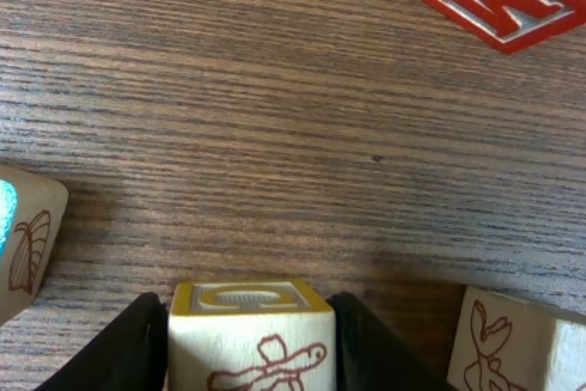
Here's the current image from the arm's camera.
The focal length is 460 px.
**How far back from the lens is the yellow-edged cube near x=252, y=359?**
7.5 cm.

